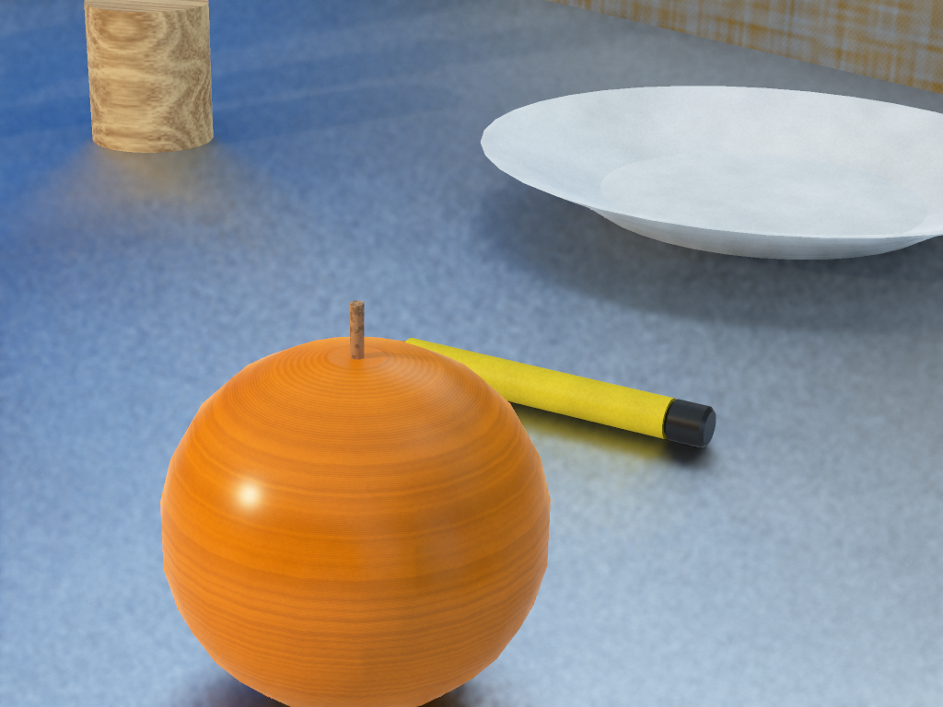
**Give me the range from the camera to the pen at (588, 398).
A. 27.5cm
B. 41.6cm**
B

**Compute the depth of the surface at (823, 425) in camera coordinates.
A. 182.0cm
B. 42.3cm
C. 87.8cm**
B

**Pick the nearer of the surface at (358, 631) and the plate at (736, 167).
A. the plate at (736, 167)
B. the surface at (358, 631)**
B

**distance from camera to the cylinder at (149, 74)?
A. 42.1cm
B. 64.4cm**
B

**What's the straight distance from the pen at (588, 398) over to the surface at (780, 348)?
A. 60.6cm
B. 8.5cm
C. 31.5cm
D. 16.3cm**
B

